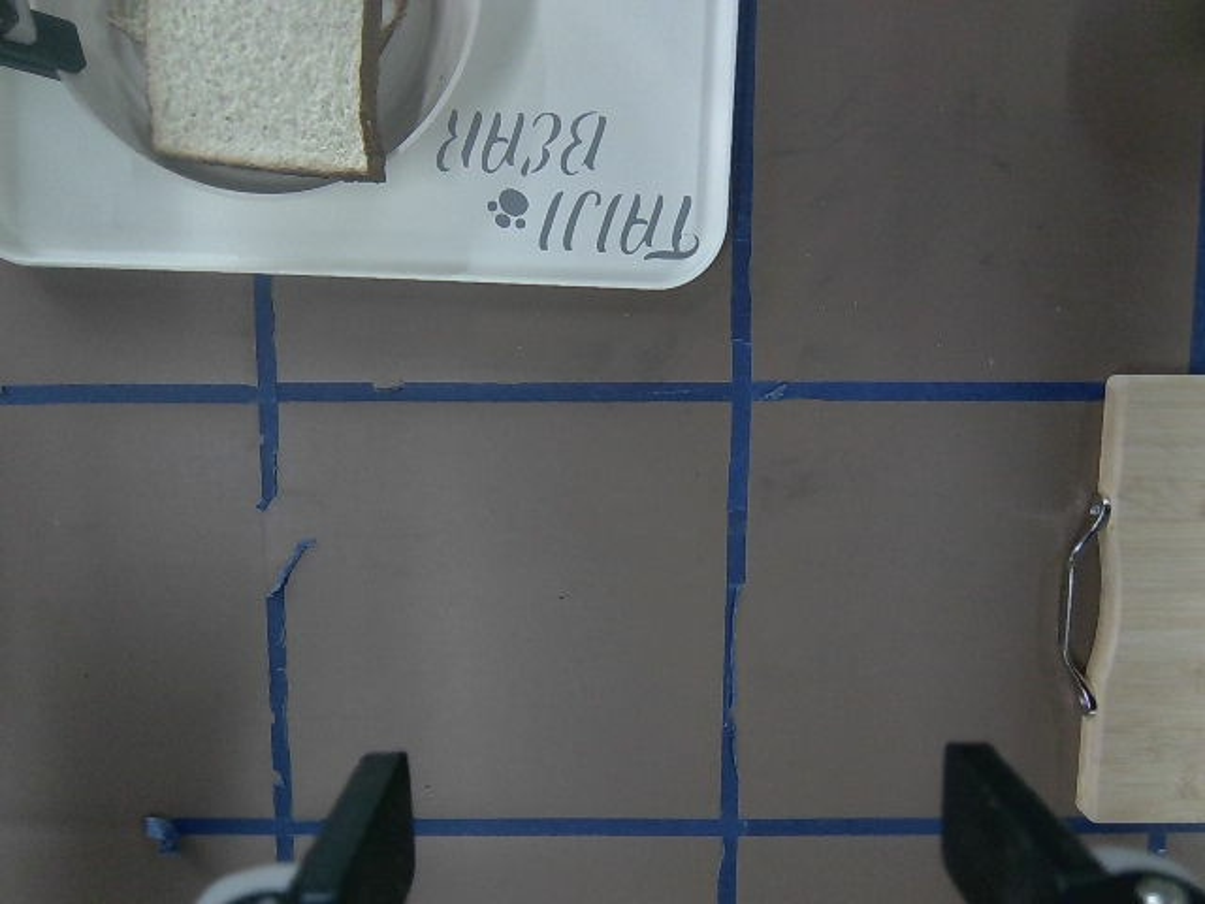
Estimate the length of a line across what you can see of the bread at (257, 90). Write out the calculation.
True size ≈ 10.3 cm
Opposite edges: (149, 90), (375, 90)
Apparent size = 375 − 149 = 226 px
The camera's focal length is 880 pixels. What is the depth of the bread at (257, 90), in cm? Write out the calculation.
Distance from the camera = focal length × true size / apparent size = 880 × 10.3 / 226 = 40.1 cm
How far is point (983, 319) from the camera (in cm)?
44.6
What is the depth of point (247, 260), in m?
0.44
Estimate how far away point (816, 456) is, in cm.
45.5
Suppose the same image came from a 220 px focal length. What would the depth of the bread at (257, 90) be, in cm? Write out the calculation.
Distance from the camera = focal length × true size / apparent size = 220 × 10.3 / 226 = 10.0 cm
